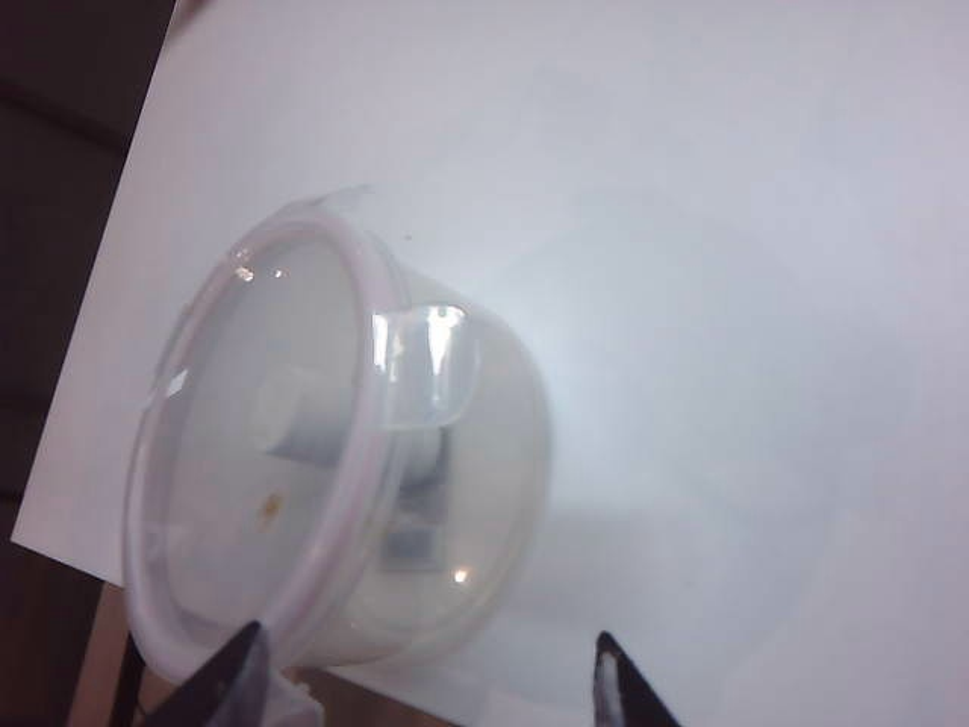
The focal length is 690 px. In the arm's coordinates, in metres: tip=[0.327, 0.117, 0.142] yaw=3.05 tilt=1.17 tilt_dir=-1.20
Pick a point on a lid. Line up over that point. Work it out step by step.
Lid: pixel (300, 364)
Going straight down, the gripper lands at: (796, 654)
Offset right in the picture ~ -0.130 m
Offset up in the picture ~ 0.091 m
Picture right, in the arm's axes = (cos(yaw), sin(yaw)) = (cos(3.05), sin(3.05)) = (-0.996, 0.091)
Picture up, in the arm's axes = (-sin(yaw), cos(yaw)) = (-0.091, -0.996)
Move = offset right * picture right + offset up * picture up = -0.130 * (-0.996, 0.091) + 0.091 * (-0.091, -0.996) = (0.121, -0.102) m
Goal = tip + move = (0.327, 0.117) + (0.121, -0.102) = (0.448, 0.015) m
Length of the move = sqrt(0.121**2 + (-0.102)**2) = 0.158 m
Lined up before the move (within 0.02 m)? 0.158 >= 0.02, so no
